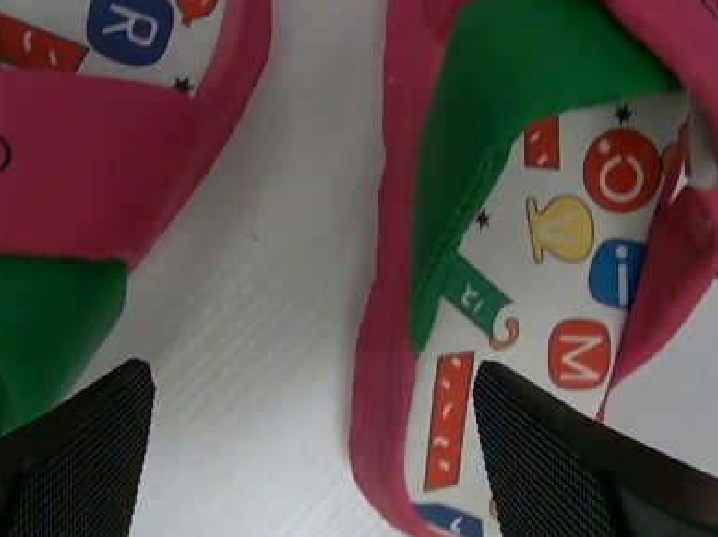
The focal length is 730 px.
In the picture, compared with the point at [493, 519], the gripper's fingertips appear higher.
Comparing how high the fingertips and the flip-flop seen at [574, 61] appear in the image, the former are lower.
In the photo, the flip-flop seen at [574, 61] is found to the right of the gripper.
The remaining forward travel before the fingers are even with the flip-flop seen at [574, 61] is 0.059 metres.
